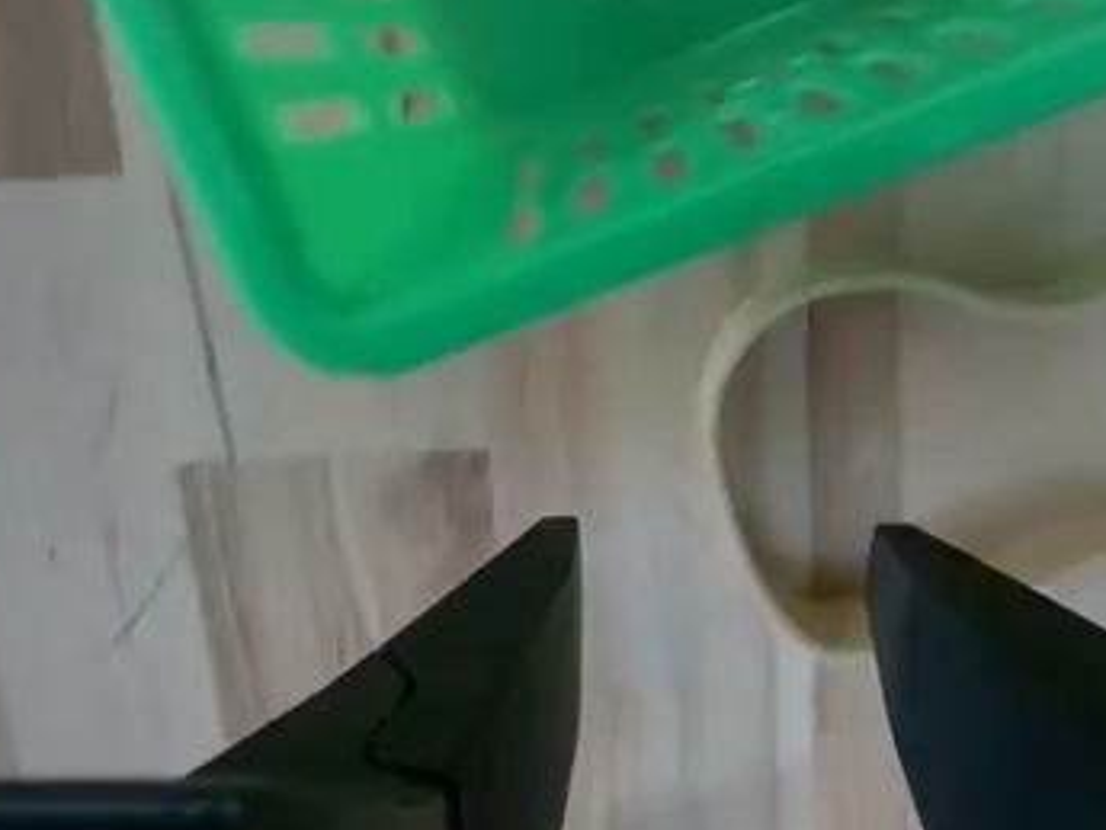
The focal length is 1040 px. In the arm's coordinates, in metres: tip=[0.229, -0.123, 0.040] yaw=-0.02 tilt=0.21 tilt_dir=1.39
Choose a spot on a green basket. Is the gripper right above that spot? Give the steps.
Green basket: at (562, 110)
Spot straight below the gripper: (694, 505)
Gap right in the picture: about -0.017 m
Gap up in the picture: about 0.053 m
Picture right, in the arm's axes = (cos(yaw), sin(yaw)) = (cos(-0.02), sin(-0.02)) = (1.000, -0.020)
Picture up, in the arm's axes = (-sin(yaw), cos(yaw)) = (0.020, 1.000)
Move = gap right * picture right + gap up * picture up = -0.017 * (1.000, -0.020) + 0.053 * (0.020, 1.000) = (-0.016, 0.053) m
Target = tip + move = (0.229, -0.123) + (-0.016, 0.053) = (0.213, -0.070) m
Length of the move = sqrt((-0.016)^2 + 0.053^2) = 0.055 m
Lined up (within 0.02 m)? 0.055 >= 0.02, so no
